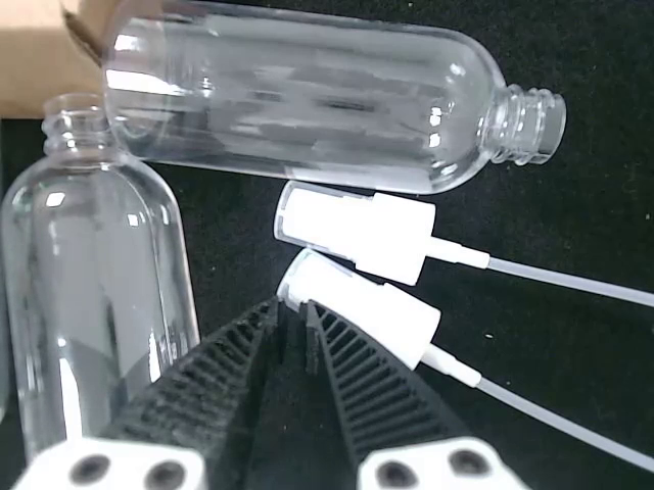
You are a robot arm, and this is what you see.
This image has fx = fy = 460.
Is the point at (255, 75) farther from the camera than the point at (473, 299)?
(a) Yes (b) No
b

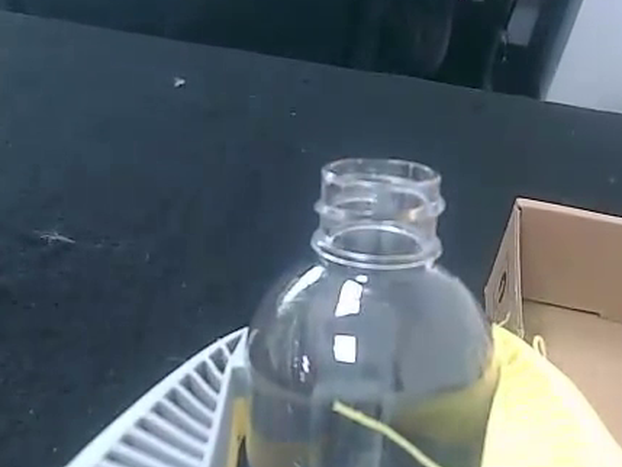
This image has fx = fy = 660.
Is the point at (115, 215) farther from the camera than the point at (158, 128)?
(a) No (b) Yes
a

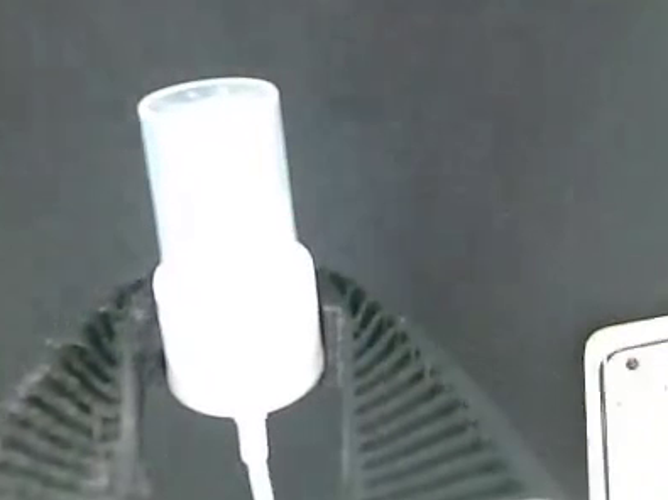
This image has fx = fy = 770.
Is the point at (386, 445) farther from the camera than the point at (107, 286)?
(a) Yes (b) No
b

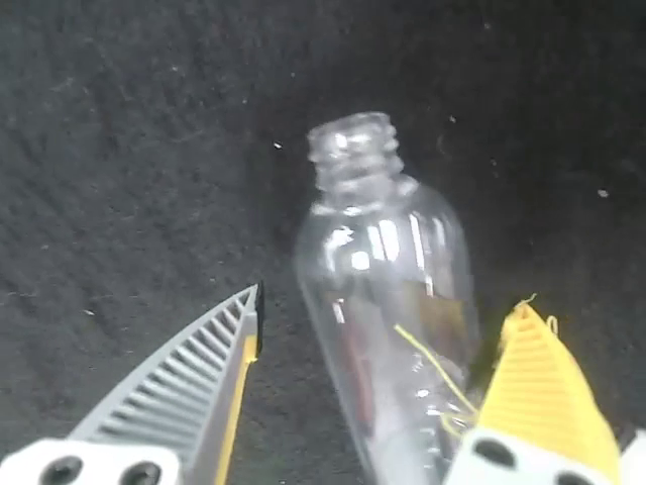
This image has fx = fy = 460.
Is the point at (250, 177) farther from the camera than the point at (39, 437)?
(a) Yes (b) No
b

